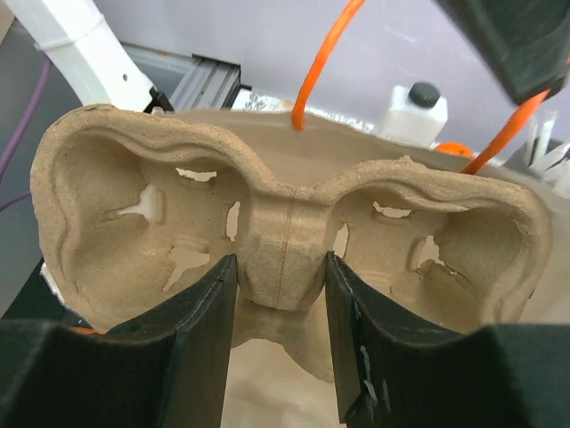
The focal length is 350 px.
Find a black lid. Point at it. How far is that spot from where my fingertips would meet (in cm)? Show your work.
Where the fingertips would meet: pixel (282, 263), depth ≈ 14.9 cm
Black lid: pixel (424, 94), depth ≈ 42.3 cm
Forward = object depth - fingertip depth = 42.3 - 14.9 = 27.4 cm
Right of the fingertips ≈ 17.0 cm
Down from the fingertips ≈ -17.0 cm
Distance = √(forward² + right² + down²) = √(27.4² + 17.0² + (-17.0)²) = 36.5 cm
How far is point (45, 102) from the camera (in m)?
0.56
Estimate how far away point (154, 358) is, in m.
0.05
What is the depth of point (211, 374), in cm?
8.6
